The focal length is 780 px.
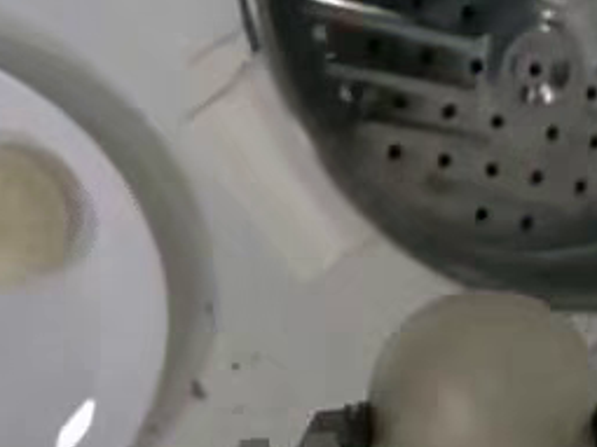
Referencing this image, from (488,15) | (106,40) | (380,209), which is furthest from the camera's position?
(106,40)

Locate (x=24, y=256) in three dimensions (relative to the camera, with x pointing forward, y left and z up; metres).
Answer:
(0.492, 0.157, -0.020)

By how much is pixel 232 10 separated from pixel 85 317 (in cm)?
20.6

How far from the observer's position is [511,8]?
353 millimetres

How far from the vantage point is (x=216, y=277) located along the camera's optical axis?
512 millimetres

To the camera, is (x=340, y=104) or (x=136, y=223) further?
(x=136, y=223)

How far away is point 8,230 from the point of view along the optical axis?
487 millimetres

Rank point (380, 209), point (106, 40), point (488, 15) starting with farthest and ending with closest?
1. point (106, 40)
2. point (488, 15)
3. point (380, 209)

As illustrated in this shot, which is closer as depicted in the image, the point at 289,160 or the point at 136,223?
the point at 289,160

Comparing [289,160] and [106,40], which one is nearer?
[289,160]

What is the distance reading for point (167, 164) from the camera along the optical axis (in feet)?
1.627

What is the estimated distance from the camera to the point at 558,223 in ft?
1.243

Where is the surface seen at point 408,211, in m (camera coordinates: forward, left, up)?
(0.371, -0.053, 0.006)

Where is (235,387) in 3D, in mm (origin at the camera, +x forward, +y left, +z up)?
(528, 40, -109)

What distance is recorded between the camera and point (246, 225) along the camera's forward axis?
50.8 cm

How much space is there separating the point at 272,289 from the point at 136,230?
0.304ft

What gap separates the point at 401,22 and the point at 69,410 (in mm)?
324

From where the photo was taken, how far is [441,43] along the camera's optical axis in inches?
13.94

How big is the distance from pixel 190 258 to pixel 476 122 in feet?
0.719

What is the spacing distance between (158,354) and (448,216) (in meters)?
0.220

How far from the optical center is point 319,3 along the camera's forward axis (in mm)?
346

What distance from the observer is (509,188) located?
0.373m

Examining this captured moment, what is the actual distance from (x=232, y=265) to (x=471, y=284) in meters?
0.231
